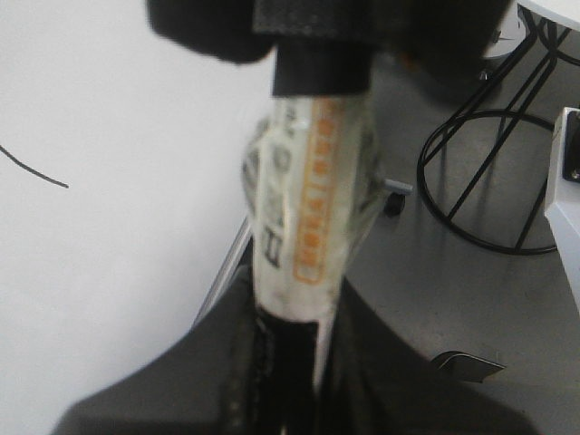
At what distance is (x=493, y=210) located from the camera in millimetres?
1255

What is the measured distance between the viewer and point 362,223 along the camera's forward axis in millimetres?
89

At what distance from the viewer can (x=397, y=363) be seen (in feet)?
0.247

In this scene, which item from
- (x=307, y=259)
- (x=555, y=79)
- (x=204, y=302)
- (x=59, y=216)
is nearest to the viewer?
(x=307, y=259)

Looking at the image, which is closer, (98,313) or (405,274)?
(98,313)

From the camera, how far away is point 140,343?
15.32 inches

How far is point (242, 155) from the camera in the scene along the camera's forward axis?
47.8 centimetres

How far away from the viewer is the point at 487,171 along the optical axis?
4.333ft

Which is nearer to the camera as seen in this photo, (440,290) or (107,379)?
(107,379)

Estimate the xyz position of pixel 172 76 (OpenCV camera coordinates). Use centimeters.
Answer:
(-10.9, -11.2, 41.2)

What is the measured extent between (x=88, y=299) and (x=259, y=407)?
306 mm

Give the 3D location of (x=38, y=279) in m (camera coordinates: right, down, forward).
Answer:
(-0.185, 0.060, 0.328)

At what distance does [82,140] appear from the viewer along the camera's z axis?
352 mm

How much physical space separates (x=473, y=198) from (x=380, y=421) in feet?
4.345

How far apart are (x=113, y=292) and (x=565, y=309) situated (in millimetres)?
1109

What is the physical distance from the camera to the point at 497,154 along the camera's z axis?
1347mm

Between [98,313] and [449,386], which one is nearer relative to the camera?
[449,386]

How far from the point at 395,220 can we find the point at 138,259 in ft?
3.193

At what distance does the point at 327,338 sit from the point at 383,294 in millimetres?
1110

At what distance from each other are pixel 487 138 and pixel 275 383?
1442 millimetres

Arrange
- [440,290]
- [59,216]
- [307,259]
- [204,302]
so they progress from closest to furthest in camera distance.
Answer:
[307,259], [59,216], [204,302], [440,290]

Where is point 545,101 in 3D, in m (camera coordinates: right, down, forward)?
(0.812, -0.305, 1.432)

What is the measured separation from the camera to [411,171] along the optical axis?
1342mm
